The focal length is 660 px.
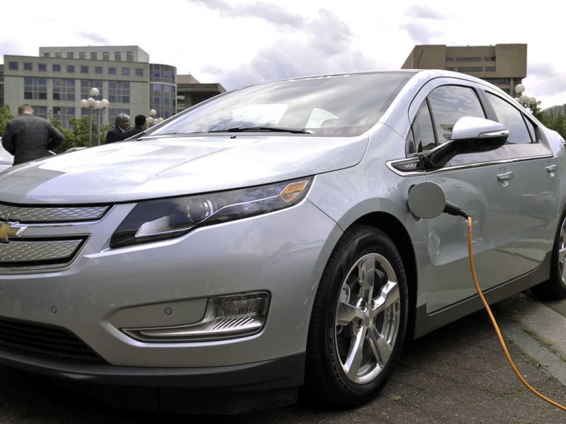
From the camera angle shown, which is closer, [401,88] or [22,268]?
[22,268]

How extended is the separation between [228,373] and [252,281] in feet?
1.08

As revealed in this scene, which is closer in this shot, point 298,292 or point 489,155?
point 298,292

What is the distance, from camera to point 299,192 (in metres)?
2.44

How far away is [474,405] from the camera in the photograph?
2775 mm

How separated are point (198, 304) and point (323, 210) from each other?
0.60 m

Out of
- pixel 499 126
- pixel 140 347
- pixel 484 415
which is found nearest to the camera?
pixel 140 347

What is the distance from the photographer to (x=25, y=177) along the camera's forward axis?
2665 mm

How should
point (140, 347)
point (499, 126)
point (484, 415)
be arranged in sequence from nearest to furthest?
point (140, 347), point (484, 415), point (499, 126)

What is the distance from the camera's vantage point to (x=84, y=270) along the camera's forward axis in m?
2.17

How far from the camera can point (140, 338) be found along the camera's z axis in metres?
2.23

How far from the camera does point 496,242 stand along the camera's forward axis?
11.9ft

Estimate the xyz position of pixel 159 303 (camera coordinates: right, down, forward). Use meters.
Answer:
(-0.42, 0.31, 2.19)

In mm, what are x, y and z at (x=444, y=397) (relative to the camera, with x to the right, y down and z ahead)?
(701, 804, 2863)

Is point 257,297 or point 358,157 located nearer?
point 257,297

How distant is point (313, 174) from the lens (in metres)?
2.52

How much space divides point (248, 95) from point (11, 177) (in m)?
1.60

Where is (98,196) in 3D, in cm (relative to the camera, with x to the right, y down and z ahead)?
(-65, -5, 229)

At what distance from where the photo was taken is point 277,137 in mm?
2958

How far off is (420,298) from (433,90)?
1.15m

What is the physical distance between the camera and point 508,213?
3740 mm

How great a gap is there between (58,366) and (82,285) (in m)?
0.33

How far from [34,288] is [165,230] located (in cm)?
49
